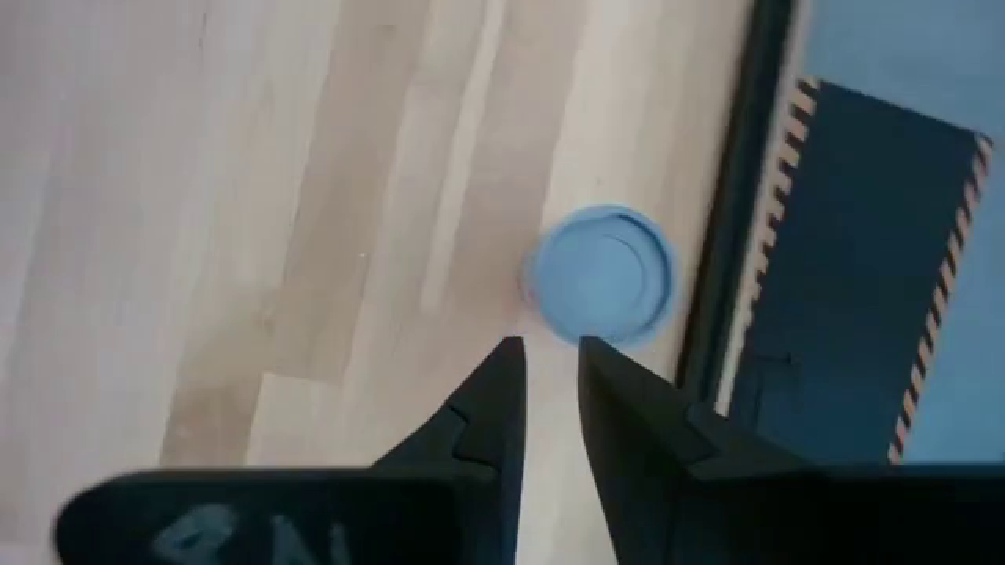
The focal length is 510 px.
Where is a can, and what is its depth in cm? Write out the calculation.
Location: (600, 275)
Edge pixels: (562, 222), (649, 338)
Apparent size = sqrt((649 - 562)**2 + (338 - 222)**2) = 145 px
Actual size ~ 6.3 cm
Distance from the camera = focal length * actual size / apparent size = 510 * 6.3 / 145 = 22.2 cm
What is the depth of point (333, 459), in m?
0.293
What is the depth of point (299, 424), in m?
0.292
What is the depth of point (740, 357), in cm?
29.6
